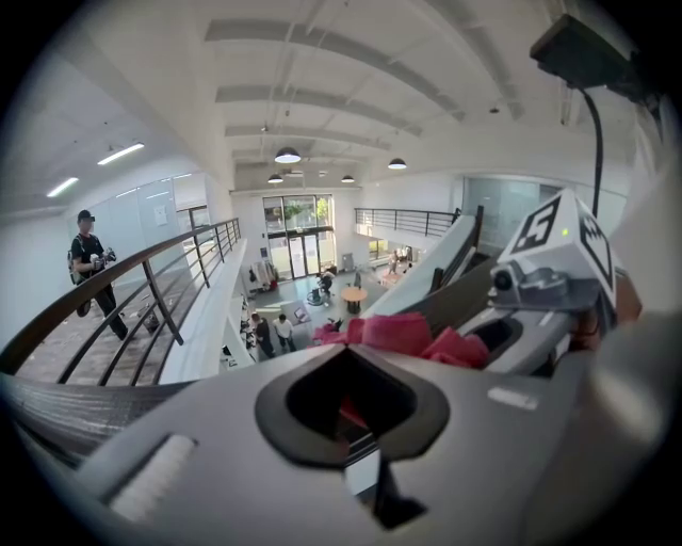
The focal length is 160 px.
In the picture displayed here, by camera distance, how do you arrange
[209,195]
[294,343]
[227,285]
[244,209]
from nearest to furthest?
[227,285] < [209,195] < [294,343] < [244,209]

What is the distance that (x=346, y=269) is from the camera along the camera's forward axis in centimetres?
916.2

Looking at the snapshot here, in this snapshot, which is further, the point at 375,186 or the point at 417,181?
the point at 375,186

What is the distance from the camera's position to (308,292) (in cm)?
703.4

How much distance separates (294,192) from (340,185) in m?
2.13

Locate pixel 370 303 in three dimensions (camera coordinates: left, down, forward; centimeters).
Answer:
(-109.1, 149.4, 619.3)

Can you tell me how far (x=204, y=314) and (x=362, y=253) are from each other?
8368 mm

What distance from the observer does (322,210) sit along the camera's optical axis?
25.596ft

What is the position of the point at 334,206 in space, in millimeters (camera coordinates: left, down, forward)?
(436, -2998, 7801)

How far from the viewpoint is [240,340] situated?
2405 mm

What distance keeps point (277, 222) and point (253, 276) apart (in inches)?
107.62

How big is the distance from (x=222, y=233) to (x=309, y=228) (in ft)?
15.61

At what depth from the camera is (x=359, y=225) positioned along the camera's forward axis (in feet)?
27.07

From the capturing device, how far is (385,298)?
2.53 m

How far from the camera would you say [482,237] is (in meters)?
4.60

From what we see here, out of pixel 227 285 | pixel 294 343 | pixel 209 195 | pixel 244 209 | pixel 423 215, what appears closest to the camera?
pixel 227 285

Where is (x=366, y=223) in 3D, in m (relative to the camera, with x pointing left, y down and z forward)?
(-1.167, -2.122, 7.836)

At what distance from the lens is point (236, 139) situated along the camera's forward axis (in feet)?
11.32

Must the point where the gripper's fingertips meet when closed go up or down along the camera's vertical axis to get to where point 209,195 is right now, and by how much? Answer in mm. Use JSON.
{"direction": "up", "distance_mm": 1763}

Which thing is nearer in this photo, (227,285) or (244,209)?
(227,285)

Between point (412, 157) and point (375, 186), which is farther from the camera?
point (375, 186)

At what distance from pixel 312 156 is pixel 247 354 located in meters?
6.52

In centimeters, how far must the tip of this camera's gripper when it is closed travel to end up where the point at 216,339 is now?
205.4

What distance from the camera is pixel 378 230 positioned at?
7.01 metres

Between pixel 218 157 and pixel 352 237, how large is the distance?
691.6cm

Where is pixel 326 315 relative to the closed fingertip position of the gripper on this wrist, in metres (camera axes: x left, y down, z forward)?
(0.584, 1.716, 5.455)

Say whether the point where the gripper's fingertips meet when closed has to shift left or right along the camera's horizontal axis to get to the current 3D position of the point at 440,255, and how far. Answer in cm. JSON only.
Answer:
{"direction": "right", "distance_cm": 196.8}
